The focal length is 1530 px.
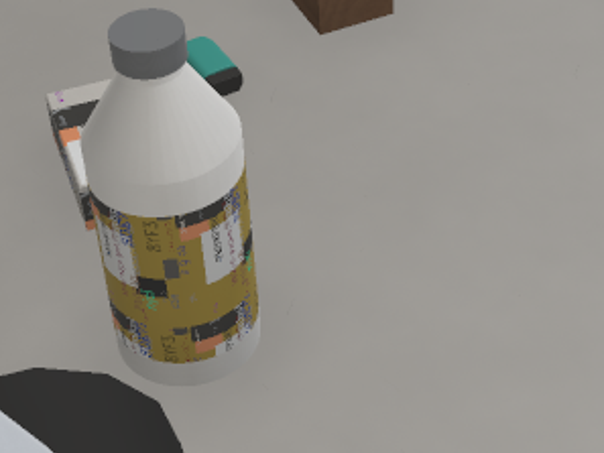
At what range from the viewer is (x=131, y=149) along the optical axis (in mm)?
602

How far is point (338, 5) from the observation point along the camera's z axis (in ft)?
2.866

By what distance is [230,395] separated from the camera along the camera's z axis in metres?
0.676

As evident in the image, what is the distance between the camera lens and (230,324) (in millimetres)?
667

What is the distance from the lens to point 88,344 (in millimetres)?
704

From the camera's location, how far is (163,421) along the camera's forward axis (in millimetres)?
489

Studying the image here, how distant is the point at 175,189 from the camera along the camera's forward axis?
606 mm

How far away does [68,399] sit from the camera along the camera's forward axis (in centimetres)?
46.4

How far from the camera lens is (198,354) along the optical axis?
26.32 inches
